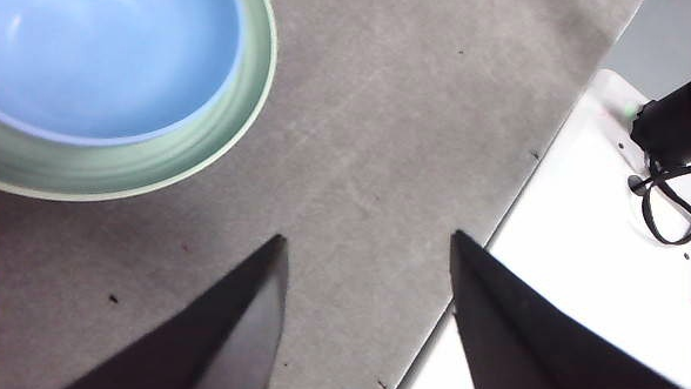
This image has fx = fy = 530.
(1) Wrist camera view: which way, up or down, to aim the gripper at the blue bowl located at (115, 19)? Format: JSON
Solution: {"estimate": "up"}
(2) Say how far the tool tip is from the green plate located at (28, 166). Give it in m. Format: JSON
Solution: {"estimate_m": 0.215}
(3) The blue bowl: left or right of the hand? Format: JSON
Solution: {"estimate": "left"}
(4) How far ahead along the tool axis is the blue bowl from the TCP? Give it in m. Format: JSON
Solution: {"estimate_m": 0.207}
